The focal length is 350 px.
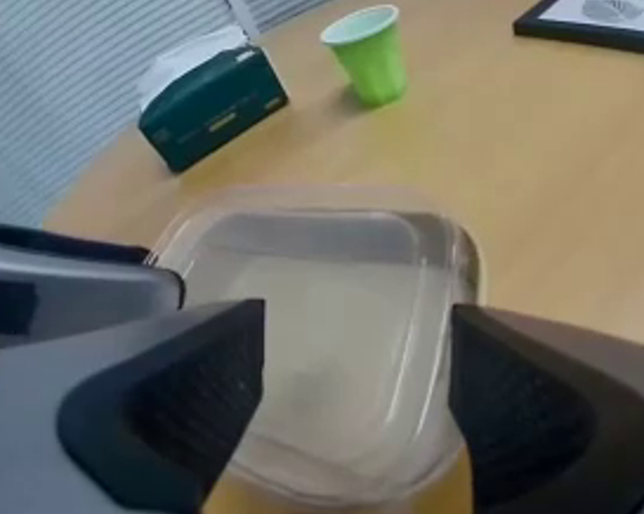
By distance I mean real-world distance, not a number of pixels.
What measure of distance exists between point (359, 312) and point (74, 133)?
0.95 m

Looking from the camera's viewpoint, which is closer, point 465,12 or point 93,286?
point 93,286

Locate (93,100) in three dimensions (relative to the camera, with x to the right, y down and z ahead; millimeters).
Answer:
(-583, -350, 753)

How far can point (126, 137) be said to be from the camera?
1.920 feet

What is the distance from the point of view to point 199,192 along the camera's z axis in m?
0.35

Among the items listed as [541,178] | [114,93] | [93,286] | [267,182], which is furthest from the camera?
[114,93]

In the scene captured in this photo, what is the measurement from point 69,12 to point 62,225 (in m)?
0.56

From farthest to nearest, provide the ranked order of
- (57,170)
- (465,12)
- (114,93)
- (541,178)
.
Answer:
(57,170) → (114,93) → (465,12) → (541,178)

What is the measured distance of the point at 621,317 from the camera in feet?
0.43

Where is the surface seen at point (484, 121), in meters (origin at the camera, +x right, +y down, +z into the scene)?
(0.122, -0.095, 0.234)

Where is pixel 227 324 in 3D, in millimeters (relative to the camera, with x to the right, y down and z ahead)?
(-24, 18, 94)

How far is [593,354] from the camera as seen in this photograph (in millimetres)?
59

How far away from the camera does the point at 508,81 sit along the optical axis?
24.6cm

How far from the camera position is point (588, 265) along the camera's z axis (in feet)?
0.49

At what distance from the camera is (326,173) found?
0.919ft

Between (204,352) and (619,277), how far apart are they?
0.562 ft

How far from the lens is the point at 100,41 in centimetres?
66.4

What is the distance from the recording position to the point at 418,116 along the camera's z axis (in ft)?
0.89

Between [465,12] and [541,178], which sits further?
[465,12]

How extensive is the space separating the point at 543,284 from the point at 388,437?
98mm

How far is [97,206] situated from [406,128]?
41.1 cm

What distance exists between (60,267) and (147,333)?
0.232 feet

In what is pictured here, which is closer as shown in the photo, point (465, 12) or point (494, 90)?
point (494, 90)
